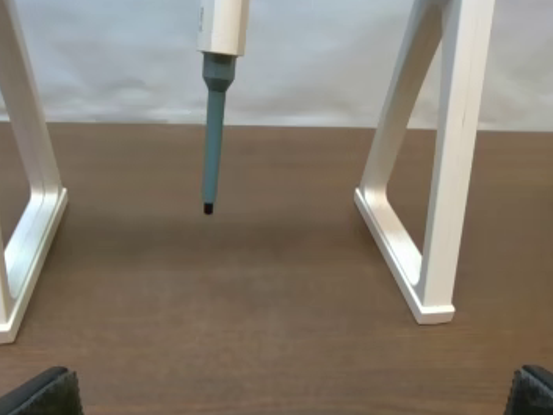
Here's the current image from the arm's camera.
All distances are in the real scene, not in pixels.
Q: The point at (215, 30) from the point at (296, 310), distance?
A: 0.191 m
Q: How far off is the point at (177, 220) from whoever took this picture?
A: 0.436 m
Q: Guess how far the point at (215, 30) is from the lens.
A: 0.251 m
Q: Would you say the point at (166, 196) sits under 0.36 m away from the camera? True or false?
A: false
